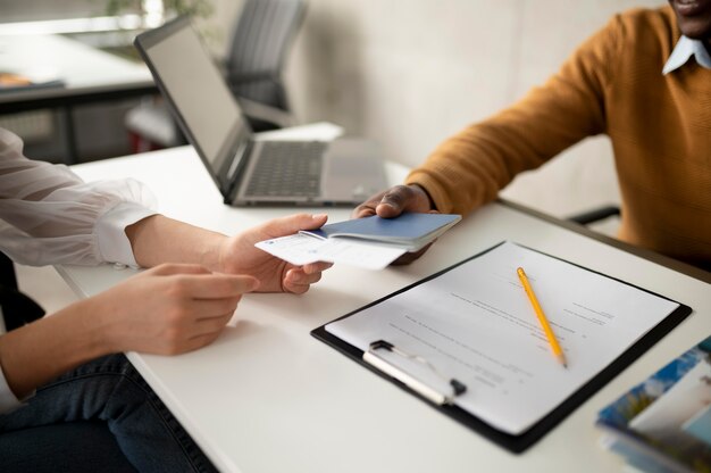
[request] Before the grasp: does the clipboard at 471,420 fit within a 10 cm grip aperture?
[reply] no
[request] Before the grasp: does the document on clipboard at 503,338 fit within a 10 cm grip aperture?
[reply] no
